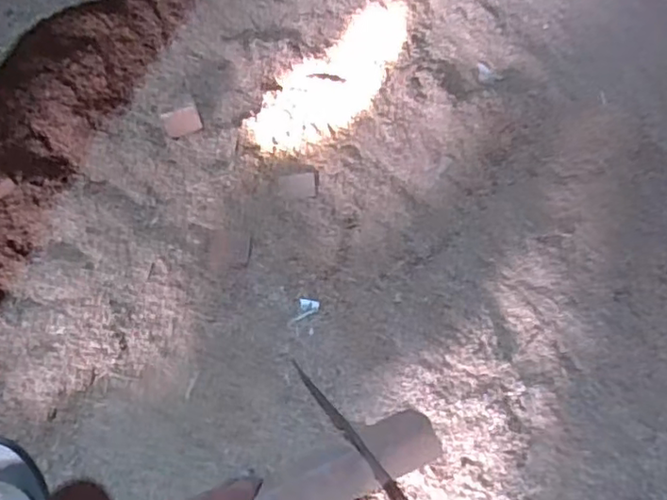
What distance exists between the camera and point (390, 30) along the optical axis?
75.1cm

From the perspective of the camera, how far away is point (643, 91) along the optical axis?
0.729 meters

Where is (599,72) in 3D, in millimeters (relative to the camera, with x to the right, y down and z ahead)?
(307, -205, 741)

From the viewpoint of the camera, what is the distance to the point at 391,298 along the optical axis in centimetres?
60.4

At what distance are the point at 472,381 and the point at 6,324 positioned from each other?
1.435ft

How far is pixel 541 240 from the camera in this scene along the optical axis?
2.115ft

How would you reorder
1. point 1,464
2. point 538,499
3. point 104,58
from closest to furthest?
point 1,464 < point 538,499 < point 104,58

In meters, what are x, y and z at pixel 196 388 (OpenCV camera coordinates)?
(-0.128, 0.129, 0.581)

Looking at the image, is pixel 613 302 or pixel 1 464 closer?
pixel 1 464

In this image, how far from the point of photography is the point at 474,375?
58.6 centimetres

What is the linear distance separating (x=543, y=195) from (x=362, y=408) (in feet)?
0.957

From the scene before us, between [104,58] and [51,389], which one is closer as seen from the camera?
[51,389]

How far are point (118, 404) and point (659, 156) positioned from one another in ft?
2.002

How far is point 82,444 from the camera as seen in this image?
552 millimetres

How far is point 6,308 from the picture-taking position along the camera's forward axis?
58.2 cm

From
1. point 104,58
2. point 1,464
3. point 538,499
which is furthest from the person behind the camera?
point 104,58

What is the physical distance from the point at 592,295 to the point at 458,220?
5.79 inches

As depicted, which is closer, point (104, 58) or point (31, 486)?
point (31, 486)

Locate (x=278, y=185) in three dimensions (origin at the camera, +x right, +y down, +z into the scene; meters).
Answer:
(-0.058, -0.068, 0.657)

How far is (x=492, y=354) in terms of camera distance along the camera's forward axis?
59.5 cm

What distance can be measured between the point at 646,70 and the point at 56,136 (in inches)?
26.14

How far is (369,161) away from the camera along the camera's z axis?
67.0 centimetres

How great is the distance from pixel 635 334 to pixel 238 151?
1.415 feet
